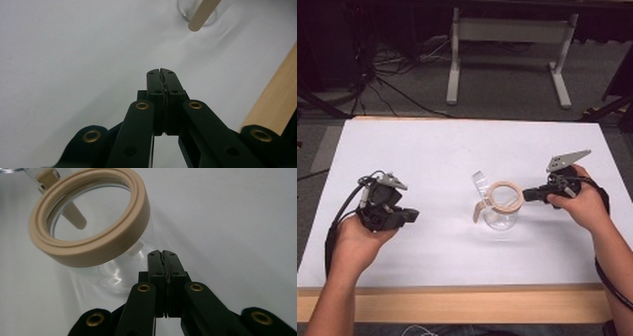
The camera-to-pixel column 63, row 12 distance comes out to 8.4 inches.
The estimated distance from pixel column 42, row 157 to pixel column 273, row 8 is 17.6 inches.
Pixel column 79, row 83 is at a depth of 7.3 inches.
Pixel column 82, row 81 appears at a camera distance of 7.4 inches.
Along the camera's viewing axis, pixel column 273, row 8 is 11.8 inches out.
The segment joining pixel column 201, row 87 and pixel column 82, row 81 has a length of 6.3 inches.
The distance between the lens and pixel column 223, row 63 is 9.3 inches.
